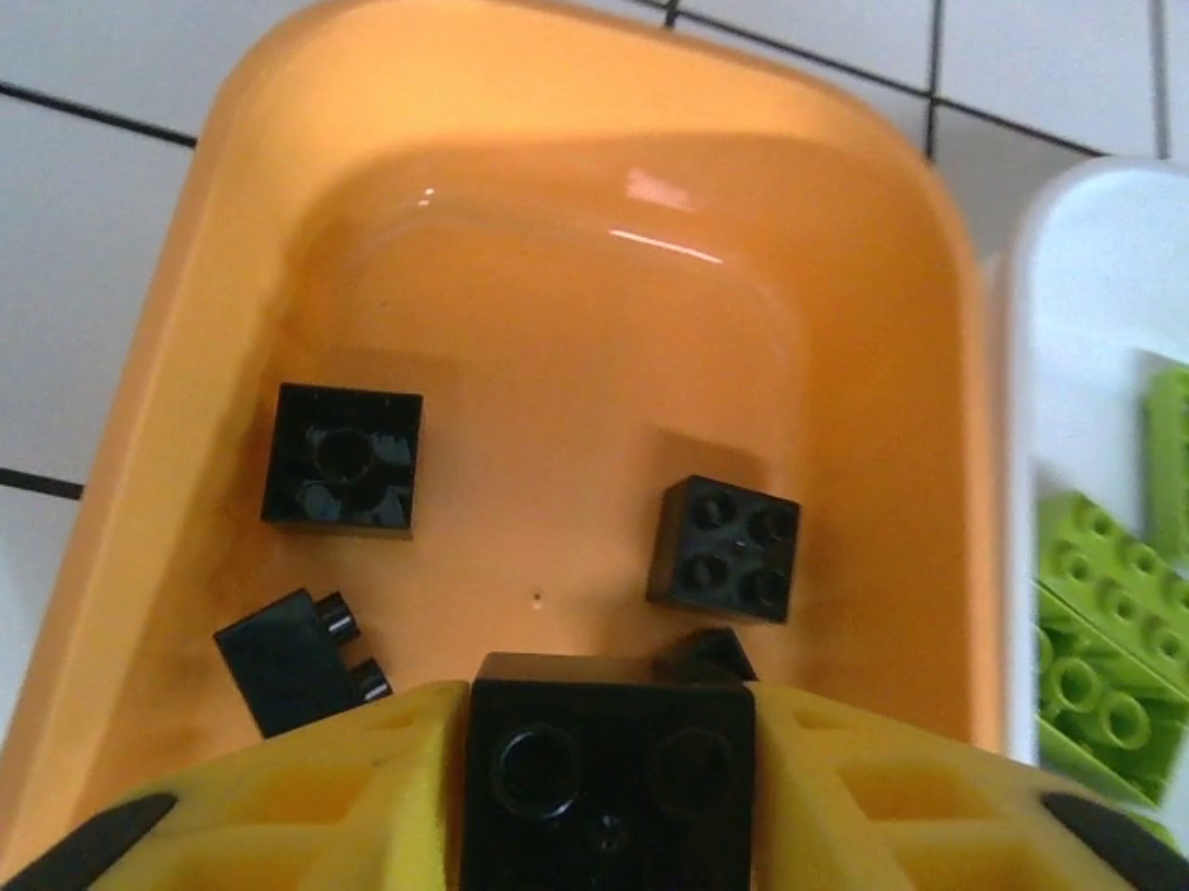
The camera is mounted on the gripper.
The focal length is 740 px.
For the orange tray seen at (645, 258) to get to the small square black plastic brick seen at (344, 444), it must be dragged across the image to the left.
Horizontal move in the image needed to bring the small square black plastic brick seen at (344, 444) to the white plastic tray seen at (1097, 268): right.
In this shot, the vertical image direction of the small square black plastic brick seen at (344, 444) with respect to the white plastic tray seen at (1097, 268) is down.
